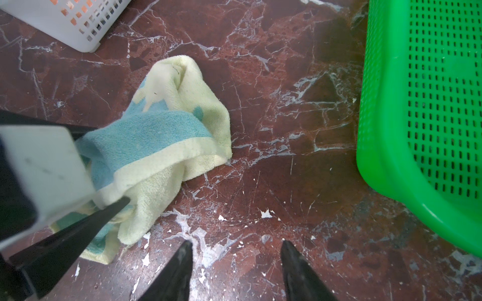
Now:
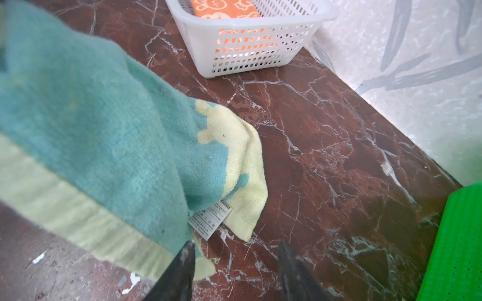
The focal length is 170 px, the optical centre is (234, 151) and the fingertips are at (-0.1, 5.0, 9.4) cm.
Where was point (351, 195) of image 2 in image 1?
[280, 49]
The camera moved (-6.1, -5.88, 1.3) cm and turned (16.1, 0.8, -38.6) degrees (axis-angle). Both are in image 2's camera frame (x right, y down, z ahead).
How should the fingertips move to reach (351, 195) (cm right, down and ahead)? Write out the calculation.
Same point in image 1: (280, 49)
Lens distortion: small, but non-square pixels can throw off triangulation
Estimated depth ≈ 24.2 cm
Right of the camera ≈ 16.7 cm
Down from the camera ≈ 5.9 cm
Offset = (right, down, depth) - fingertips = (16.7, 5.9, 24.2) - (-0.1, 5.0, 9.4) = (16.8, 0.9, 14.8) cm
Between the fingers? no
